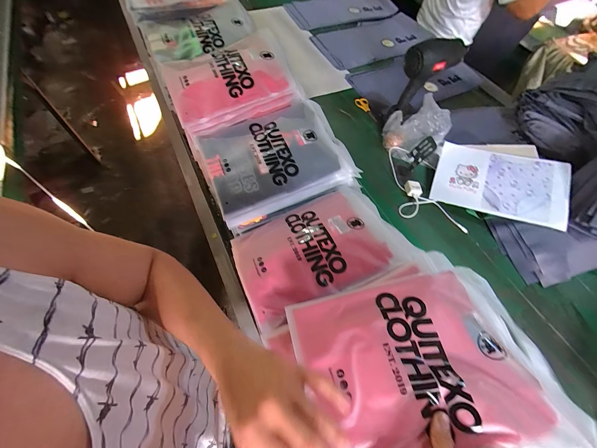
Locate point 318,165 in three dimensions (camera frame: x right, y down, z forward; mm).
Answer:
(46, -136, 600)

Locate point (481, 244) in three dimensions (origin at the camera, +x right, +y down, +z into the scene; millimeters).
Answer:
(507, 56, 709)

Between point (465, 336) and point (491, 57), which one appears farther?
point (491, 57)

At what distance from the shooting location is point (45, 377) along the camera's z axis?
189 millimetres

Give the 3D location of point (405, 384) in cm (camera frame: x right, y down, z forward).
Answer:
(13.6, 20.5, 32.7)

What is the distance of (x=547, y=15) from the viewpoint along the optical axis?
125.6cm

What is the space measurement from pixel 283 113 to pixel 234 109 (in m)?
0.124

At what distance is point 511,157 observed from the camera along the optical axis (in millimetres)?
762

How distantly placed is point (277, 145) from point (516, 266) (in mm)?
705

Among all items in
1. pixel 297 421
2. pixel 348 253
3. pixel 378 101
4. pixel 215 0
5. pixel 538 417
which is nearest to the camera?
pixel 297 421

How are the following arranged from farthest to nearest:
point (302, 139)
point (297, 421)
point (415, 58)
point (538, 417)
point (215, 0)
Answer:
point (215, 0) > point (415, 58) > point (302, 139) > point (538, 417) > point (297, 421)

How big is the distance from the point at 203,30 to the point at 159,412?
90.8 cm

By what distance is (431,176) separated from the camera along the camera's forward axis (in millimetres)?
802

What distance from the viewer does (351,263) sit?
49.5 centimetres

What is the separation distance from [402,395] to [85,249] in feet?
1.338

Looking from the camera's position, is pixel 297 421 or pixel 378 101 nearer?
pixel 297 421

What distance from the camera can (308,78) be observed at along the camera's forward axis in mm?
1012

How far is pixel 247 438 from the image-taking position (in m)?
0.223

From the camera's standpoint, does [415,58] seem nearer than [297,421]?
No

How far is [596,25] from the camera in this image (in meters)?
1.311

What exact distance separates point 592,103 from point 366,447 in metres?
0.983

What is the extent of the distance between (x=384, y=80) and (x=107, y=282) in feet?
3.757

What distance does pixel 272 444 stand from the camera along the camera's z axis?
22.2 centimetres
